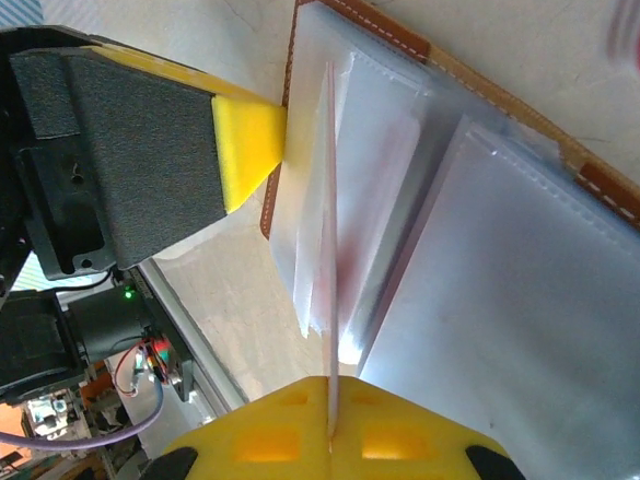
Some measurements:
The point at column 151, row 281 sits 39.3cm from the camera.
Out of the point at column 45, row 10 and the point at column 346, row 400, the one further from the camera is the point at column 45, row 10.
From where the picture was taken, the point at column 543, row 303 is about 8.9cm away.
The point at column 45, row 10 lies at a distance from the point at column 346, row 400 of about 53.0cm.
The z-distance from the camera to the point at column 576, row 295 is 8.3cm.
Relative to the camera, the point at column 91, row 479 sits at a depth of 295.3cm.
